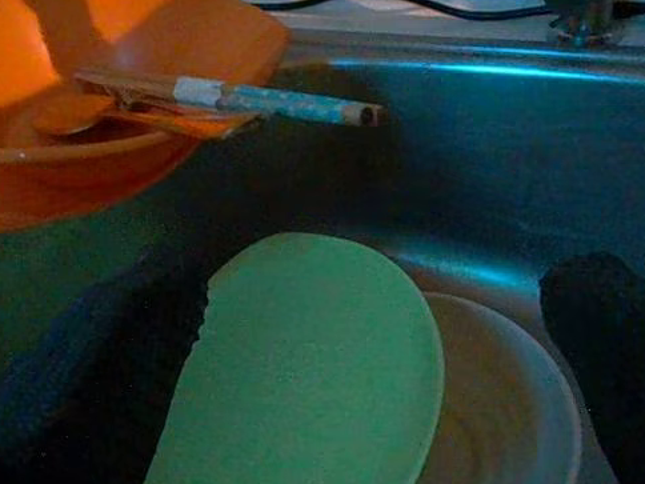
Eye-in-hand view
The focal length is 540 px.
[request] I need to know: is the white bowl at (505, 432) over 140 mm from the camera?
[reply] yes
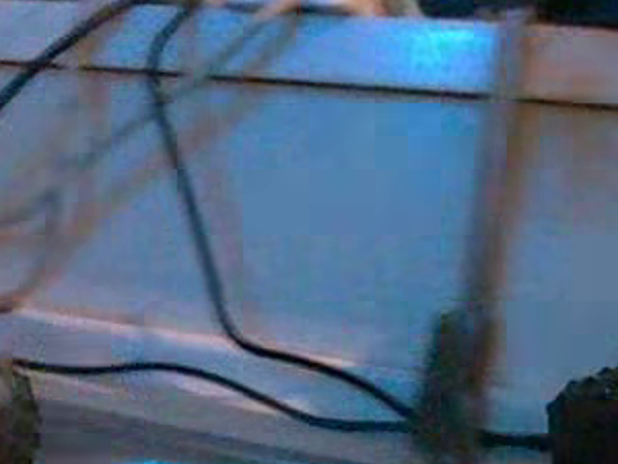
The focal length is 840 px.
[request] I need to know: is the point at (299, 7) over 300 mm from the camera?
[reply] yes
